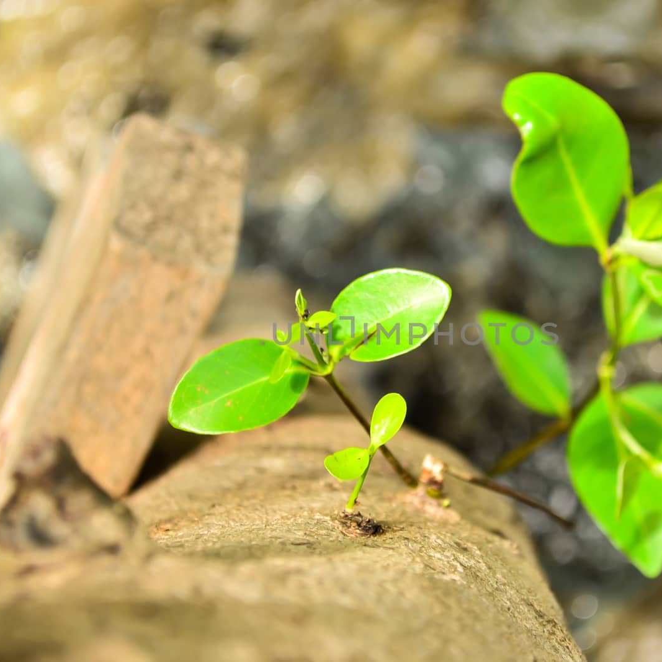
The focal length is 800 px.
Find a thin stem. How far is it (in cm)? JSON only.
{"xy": [610, 372], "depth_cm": 27.4}
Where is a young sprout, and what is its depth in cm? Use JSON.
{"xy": [363, 456], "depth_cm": 20.0}
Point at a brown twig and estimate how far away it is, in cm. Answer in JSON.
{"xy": [507, 493], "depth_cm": 26.2}
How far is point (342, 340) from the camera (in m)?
0.208
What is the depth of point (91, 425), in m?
0.259
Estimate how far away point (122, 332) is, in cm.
25.3
